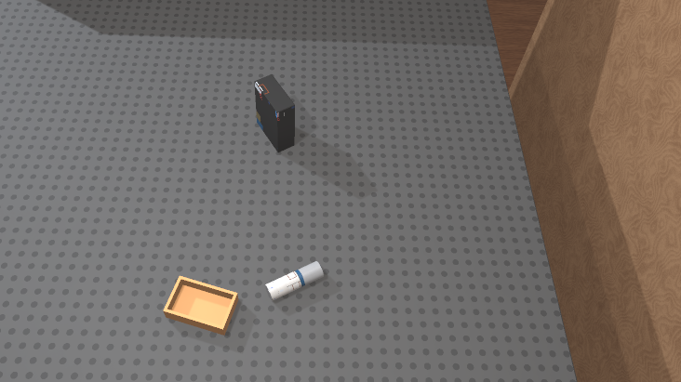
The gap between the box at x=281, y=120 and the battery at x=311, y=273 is 18 cm.
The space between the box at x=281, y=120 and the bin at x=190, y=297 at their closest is 22 cm.
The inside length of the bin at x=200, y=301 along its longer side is 7 cm.
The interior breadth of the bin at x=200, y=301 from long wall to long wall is 4 cm.
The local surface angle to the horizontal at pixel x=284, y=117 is 90 deg.
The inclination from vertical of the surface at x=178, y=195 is 90 deg.
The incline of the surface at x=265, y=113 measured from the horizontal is 90 deg.
